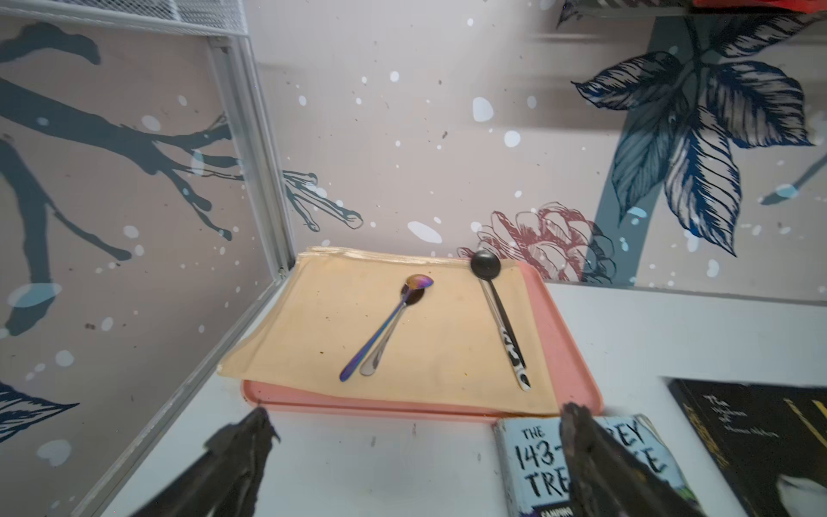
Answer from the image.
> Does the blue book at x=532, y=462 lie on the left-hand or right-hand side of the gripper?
right
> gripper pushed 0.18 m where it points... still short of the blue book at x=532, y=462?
nope
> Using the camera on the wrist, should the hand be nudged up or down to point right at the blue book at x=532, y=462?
down
